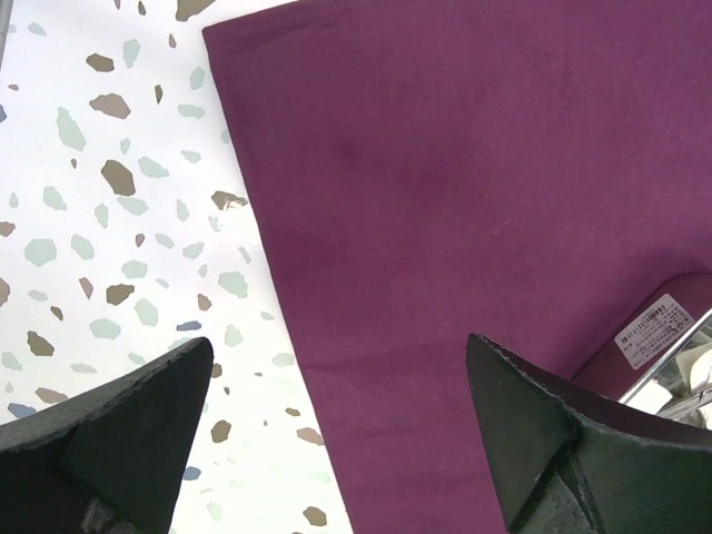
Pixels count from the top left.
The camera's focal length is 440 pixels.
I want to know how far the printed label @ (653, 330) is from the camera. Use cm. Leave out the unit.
23.8

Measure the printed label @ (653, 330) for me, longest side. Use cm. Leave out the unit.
3.9

